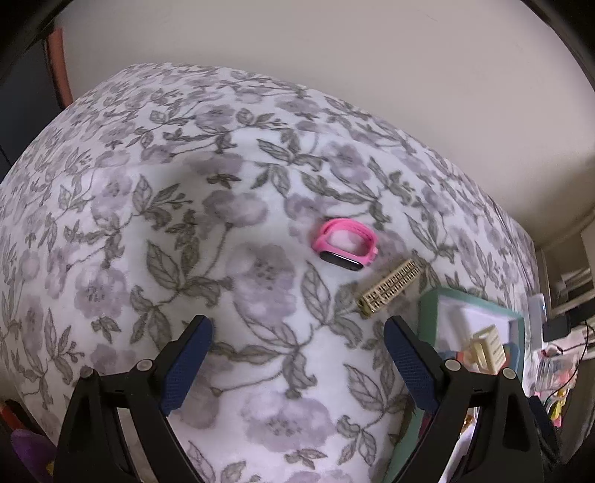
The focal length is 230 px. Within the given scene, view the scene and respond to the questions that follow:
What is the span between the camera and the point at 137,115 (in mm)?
258

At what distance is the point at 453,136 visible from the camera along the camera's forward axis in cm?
32.1

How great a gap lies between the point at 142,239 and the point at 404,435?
31.4cm

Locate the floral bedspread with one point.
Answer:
(156, 230)

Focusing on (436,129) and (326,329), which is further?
(436,129)

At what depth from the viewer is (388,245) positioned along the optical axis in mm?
237

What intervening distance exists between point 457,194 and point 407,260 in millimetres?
221

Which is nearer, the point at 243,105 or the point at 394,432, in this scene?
the point at 394,432

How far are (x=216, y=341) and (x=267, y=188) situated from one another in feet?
0.527

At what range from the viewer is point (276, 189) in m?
0.238

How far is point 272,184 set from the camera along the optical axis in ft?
0.786

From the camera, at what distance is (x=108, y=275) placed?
164mm

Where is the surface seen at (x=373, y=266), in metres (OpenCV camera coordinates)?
(0.078, 0.012, 0.223)

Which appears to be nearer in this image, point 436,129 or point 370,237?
point 370,237

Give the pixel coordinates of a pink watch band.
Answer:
(346, 246)

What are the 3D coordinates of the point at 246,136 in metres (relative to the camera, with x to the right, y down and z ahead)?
(-0.065, -0.155, 0.266)

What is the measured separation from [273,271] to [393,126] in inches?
14.20

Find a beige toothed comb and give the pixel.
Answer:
[391, 288]

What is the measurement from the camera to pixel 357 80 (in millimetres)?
318

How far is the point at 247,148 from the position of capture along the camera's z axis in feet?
0.841
